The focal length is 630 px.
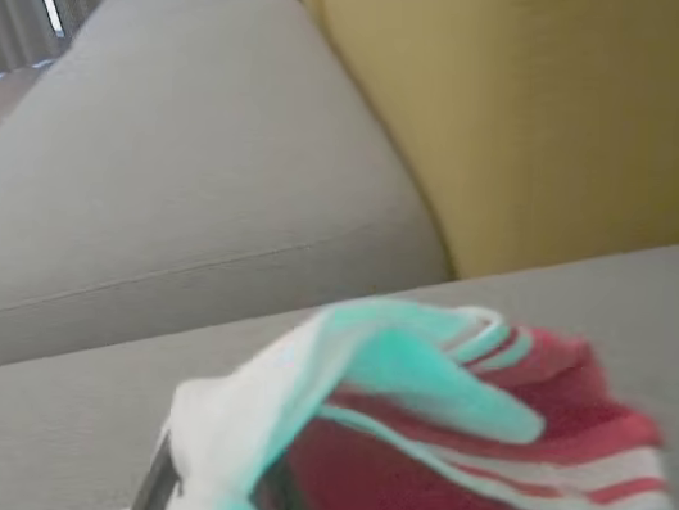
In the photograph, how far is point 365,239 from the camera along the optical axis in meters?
0.538

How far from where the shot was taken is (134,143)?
2.258ft

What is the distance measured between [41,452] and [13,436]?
0.028 meters

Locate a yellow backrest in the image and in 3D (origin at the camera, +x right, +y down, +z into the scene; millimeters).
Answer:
(610,43), at (149, -116, 422)

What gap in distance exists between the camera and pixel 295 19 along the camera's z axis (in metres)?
1.178

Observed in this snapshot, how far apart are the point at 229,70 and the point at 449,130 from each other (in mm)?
450

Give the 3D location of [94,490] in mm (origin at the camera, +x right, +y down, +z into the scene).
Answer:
(-104, 99, 247)

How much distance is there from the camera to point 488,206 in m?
0.506

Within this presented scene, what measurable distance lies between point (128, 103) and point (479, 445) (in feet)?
2.630

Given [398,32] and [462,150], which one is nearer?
[462,150]

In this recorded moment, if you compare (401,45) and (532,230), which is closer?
(532,230)

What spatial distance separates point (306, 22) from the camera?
1.176 metres

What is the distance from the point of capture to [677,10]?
0.415 meters

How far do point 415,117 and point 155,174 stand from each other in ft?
0.793

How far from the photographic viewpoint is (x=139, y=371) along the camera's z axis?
331 mm

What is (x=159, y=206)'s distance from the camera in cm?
56.5

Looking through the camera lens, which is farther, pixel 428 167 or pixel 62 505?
pixel 428 167

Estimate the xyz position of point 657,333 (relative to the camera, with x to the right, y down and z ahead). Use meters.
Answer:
(0.139, 0.037, 0.309)
